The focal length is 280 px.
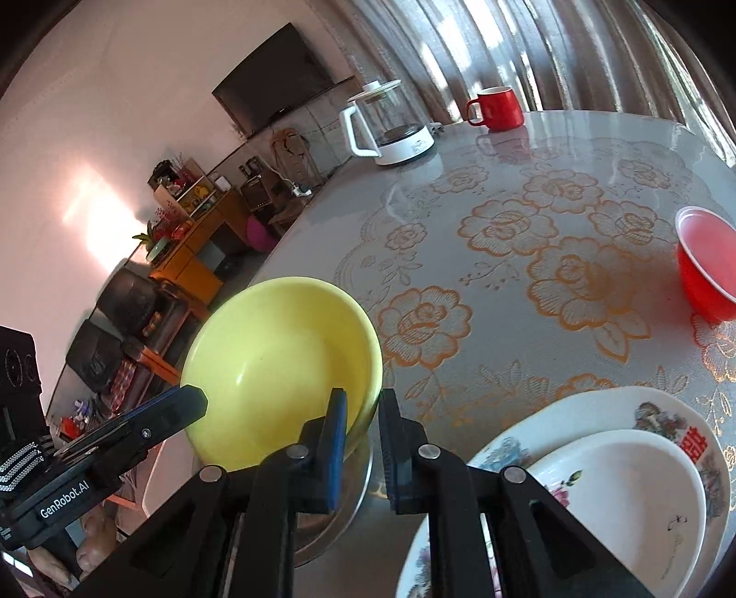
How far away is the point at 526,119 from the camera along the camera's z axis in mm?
414

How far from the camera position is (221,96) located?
158.6 centimetres

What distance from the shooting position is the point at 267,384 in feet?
0.56

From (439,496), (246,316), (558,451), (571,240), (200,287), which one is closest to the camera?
(439,496)

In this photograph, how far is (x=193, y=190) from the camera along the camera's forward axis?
2.49 meters

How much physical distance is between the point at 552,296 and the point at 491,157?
31.1 centimetres

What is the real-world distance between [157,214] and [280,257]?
2865 millimetres

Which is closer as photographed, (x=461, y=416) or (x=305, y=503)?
(x=305, y=503)

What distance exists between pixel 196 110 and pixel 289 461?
10.002ft

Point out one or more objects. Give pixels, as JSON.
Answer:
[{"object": "floral plates", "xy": [663, 414]}]

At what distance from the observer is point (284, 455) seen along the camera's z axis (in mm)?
76

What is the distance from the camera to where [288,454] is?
0.08 m

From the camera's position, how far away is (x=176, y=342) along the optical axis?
2.31m

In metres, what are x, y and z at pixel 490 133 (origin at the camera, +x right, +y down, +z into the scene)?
(0.261, -0.380, 0.435)

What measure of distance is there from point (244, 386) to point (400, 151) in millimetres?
501

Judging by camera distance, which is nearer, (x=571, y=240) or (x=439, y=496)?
(x=439, y=496)

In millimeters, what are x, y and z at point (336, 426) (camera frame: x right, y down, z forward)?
(-8, 36, 93)

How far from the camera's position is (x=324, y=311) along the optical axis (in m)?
0.16
